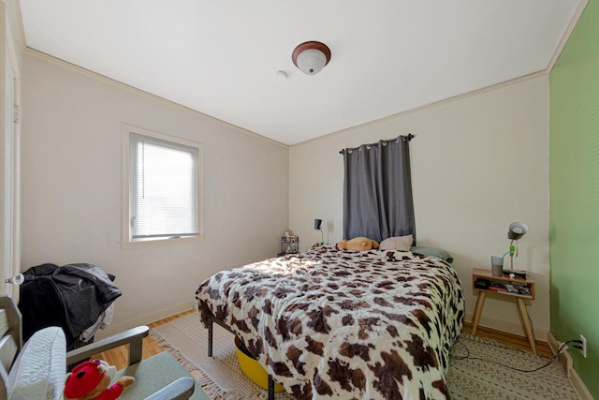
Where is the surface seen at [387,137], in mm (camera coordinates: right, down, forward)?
(1258, -892, 3203)

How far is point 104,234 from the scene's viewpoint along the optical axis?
7.32ft

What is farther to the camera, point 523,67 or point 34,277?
point 523,67

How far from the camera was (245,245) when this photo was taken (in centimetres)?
358

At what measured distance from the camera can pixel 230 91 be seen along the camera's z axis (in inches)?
98.9

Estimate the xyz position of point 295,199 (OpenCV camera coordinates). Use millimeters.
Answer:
(-81, -18, 4305)

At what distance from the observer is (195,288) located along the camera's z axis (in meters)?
2.95

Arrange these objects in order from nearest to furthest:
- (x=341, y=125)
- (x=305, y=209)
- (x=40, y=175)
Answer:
(x=40, y=175) < (x=341, y=125) < (x=305, y=209)

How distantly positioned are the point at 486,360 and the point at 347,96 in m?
2.83

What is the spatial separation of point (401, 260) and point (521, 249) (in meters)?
1.16

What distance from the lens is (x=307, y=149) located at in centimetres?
415

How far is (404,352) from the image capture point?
984mm

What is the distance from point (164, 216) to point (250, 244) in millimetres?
1366

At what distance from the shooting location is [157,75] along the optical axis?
87.4 inches

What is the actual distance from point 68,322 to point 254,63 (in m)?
2.42

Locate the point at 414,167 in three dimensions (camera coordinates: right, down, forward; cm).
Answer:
(151, -43, 296)

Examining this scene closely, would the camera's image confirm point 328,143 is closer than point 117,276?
No

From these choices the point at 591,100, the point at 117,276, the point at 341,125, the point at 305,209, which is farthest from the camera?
the point at 305,209

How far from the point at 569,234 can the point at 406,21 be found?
6.76 feet

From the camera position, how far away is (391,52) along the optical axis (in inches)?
75.2

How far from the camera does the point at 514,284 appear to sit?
218cm

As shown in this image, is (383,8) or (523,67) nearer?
(383,8)

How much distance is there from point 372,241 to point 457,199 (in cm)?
111
